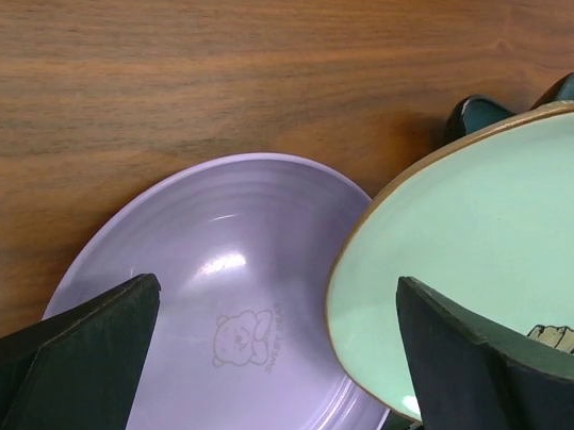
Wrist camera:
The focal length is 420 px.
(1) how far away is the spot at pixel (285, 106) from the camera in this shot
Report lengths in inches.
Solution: 8.8 inches.
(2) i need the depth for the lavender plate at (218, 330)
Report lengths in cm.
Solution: 21.0 centimeters.
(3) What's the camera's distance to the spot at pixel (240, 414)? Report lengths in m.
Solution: 0.221 meters.
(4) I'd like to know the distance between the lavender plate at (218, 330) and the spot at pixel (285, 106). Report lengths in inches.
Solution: 4.8 inches.
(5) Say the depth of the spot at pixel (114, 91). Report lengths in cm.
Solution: 18.0 centimeters.
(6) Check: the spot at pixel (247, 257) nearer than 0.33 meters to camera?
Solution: Yes.
